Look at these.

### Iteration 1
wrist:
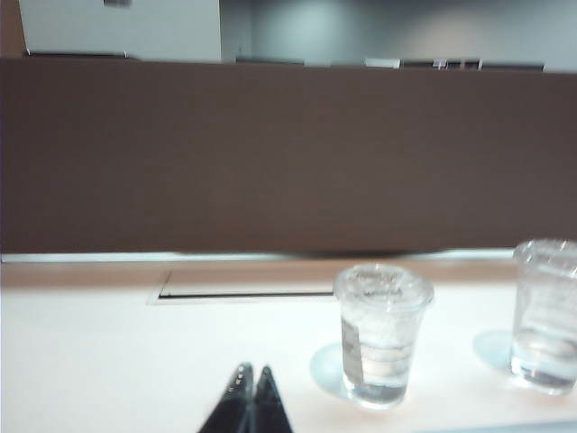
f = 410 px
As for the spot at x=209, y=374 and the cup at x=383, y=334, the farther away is the spot at x=209, y=374.

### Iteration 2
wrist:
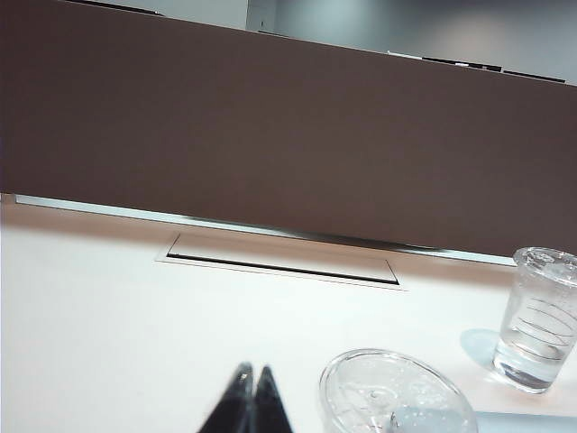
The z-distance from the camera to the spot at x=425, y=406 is 24 cm.
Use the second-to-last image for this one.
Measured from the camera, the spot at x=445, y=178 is 72 cm away.
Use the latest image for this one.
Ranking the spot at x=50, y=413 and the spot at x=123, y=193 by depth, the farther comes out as the spot at x=123, y=193.
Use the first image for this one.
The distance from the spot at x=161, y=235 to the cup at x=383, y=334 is 47 cm.
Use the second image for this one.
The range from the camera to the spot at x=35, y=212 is 73 cm.
